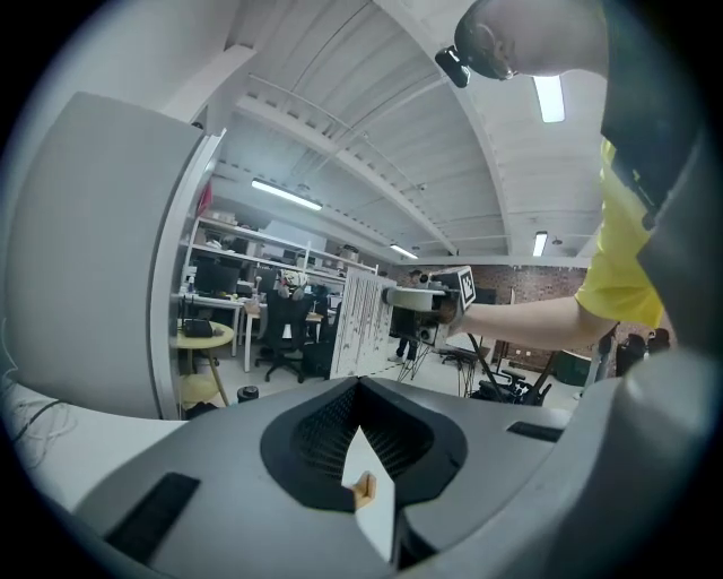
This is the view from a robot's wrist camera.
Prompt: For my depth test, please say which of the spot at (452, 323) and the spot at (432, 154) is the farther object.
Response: the spot at (432, 154)

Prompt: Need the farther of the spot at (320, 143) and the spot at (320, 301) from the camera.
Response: the spot at (320, 301)

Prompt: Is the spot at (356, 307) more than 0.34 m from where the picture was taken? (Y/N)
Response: N

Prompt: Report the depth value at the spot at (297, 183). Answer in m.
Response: 2.7 m

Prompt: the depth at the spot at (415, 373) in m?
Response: 2.7 m

